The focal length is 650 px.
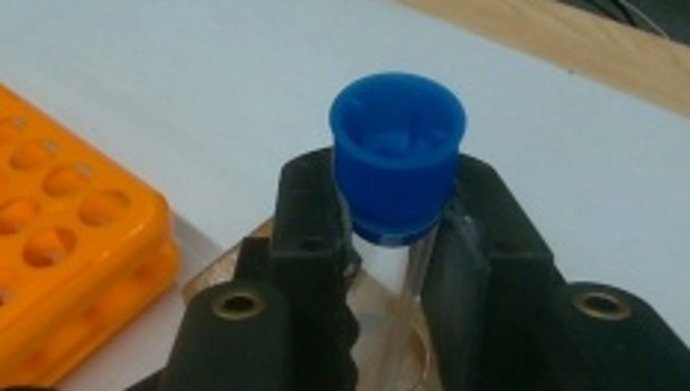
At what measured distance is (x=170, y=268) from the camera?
0.778ft

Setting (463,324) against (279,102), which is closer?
(463,324)

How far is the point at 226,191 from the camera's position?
29.4 centimetres

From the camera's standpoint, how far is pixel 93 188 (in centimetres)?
22.8

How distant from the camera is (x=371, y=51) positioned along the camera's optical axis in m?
0.369

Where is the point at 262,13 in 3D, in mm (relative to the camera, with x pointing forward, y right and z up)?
(402, -53, 115)

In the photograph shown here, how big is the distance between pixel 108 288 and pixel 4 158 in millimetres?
74

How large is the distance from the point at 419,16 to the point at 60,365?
0.284 m

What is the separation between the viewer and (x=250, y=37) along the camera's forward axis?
384 mm

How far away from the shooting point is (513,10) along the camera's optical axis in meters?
0.437

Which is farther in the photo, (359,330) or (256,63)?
(256,63)

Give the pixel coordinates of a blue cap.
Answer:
(398, 155)

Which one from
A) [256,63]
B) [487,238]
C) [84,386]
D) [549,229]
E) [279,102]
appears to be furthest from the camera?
[256,63]

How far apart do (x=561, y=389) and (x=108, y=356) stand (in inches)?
8.13

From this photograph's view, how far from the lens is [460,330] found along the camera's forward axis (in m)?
0.081

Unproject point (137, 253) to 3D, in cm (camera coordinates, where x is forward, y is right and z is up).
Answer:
(21.5, -7.0, -1.9)

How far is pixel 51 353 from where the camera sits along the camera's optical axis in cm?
21.2

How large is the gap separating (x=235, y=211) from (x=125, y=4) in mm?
208
